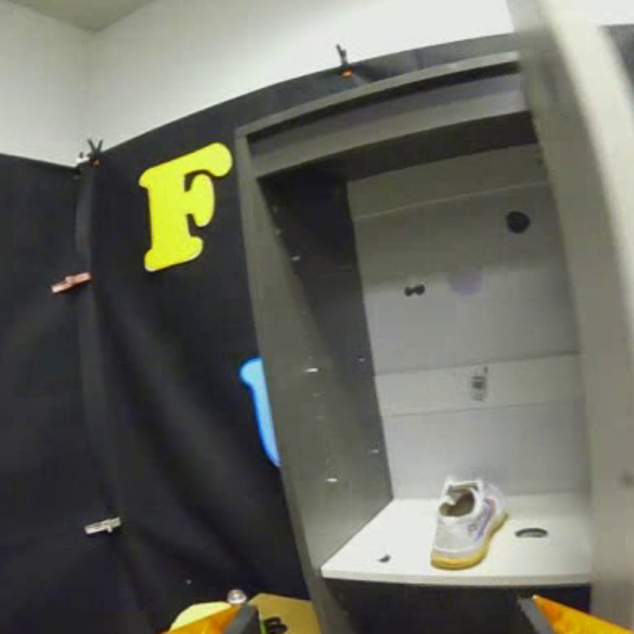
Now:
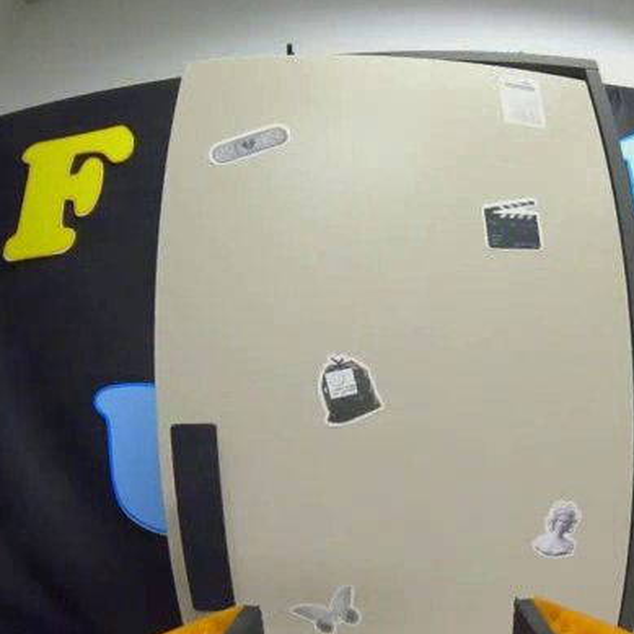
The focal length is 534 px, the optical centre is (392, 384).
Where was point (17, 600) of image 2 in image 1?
[193, 545]
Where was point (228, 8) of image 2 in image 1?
[278, 16]
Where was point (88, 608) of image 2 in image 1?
[247, 553]
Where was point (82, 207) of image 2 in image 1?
[201, 218]
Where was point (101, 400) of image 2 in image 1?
[246, 373]
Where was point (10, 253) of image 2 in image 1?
[150, 264]
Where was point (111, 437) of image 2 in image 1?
[262, 403]
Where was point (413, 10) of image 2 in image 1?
out of view
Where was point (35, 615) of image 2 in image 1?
[203, 561]
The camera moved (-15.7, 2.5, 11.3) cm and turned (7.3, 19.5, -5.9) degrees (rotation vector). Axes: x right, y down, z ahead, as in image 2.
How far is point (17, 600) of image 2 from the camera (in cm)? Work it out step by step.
In image 1: (193, 545)
Lens distortion: too large to triangulate
Depth ≈ 78.9 cm
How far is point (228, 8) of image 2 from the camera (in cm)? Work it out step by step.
In image 1: (278, 16)
Lens distortion: too large to triangulate
Depth ≈ 93.1 cm
